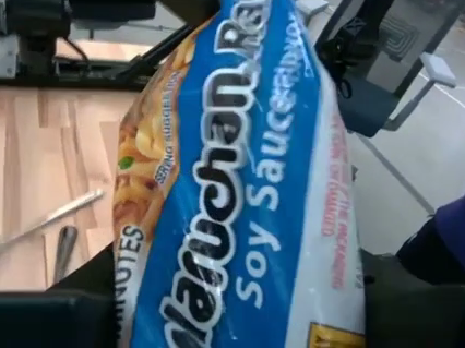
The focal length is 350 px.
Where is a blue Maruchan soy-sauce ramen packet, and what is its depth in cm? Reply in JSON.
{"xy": [238, 261], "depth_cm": 5.9}
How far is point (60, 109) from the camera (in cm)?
54.9
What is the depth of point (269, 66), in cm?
6.9
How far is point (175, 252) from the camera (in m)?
0.065
